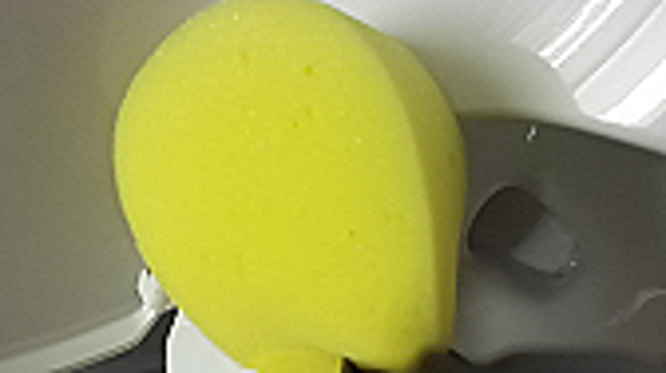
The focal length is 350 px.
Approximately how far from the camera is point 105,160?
0.201 m

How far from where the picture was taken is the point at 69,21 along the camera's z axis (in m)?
0.165

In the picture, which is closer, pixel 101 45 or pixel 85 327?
pixel 101 45

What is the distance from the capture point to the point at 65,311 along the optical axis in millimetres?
235

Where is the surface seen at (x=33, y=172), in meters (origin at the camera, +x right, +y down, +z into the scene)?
(-0.158, -0.009, 0.188)

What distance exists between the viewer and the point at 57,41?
166mm

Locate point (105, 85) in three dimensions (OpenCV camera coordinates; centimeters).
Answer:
(-11.5, -5.5, 18.2)

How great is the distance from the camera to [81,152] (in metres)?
0.193

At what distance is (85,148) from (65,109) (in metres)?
0.023

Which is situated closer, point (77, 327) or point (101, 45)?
point (101, 45)

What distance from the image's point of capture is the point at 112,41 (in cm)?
17.5

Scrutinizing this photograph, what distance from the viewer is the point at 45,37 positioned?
0.539 feet

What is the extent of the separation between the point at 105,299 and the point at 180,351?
65mm

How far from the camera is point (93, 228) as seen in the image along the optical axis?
0.712ft

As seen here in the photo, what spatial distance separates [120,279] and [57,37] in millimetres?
158

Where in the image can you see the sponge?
(299,188)

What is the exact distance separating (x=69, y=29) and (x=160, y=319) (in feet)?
0.651
